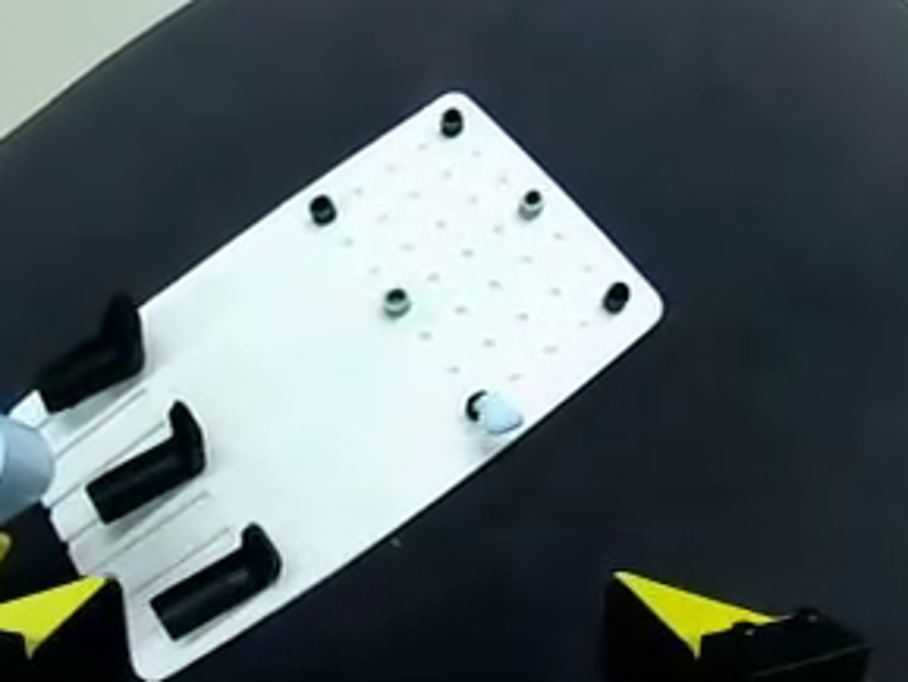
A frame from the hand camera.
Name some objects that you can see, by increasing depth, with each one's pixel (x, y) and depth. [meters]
black plastic holder: [212, 592]; 0.252 m
light blue plastic piece: [491, 413]; 0.255 m
black plastic holder: [158, 473]; 0.271 m
black plastic holder: [114, 353]; 0.284 m
white pegboard: [353, 356]; 0.297 m

